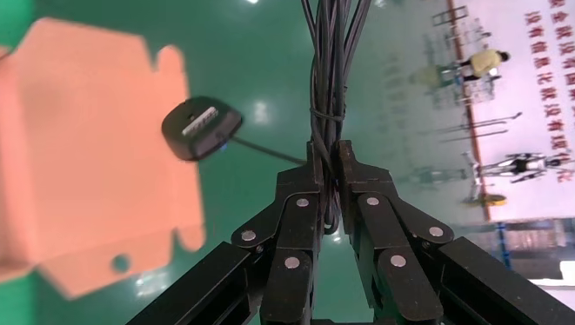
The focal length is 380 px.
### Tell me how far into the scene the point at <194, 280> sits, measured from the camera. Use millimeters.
The point at <194, 280> sits about 89 mm away.

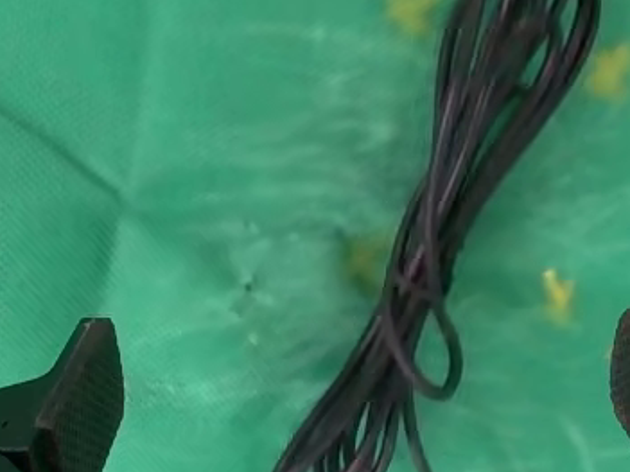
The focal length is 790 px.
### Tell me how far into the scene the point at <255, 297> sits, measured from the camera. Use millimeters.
The point at <255, 297> sits about 177 mm away.

